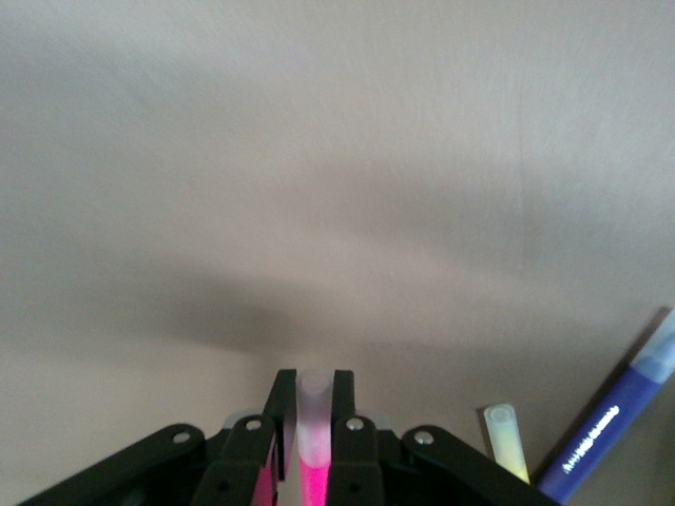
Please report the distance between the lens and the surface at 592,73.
roughly 16.2 centimeters
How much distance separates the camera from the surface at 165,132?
roughly 17.2 centimeters
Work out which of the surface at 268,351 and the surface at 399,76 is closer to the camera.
the surface at 399,76
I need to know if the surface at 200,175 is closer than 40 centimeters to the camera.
yes
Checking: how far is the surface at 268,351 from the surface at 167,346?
roughly 5.2 centimeters
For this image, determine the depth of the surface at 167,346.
roughly 20.7 centimeters
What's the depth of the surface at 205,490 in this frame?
roughly 8.4 centimeters
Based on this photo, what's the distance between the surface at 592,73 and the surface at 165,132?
roughly 17.6 centimeters
